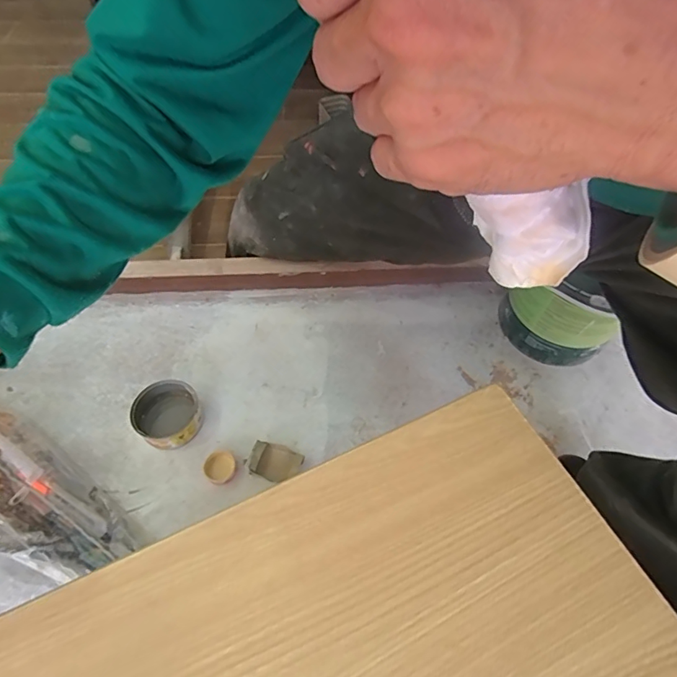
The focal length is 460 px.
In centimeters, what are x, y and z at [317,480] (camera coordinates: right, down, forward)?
(-1.1, 7.4, 24.0)

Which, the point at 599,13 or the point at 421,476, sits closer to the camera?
the point at 599,13

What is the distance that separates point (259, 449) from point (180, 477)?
106mm

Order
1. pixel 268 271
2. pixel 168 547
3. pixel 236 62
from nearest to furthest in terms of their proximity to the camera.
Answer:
pixel 168 547, pixel 236 62, pixel 268 271

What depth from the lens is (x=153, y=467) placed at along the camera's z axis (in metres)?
0.597

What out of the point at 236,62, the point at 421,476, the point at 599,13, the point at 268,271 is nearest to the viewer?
the point at 599,13

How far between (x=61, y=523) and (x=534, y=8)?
1.935 ft

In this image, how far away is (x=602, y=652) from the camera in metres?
0.199

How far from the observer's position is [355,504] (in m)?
0.233

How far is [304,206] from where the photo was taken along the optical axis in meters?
0.639

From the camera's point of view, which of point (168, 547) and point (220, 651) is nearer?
point (220, 651)

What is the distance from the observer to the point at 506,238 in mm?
181

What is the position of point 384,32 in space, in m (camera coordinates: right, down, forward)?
(0.011, -0.075, 0.113)

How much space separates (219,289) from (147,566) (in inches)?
22.90

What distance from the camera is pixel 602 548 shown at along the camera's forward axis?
0.733ft

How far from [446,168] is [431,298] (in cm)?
63.5

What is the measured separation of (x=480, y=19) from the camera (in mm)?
107

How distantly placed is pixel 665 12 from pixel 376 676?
0.242m

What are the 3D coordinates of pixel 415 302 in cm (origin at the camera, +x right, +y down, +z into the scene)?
(12.7, -5.8, 75.4)

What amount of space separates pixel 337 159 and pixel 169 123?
0.308m

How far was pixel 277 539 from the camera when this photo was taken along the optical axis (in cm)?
22.3

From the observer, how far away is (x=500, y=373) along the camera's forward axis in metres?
0.685
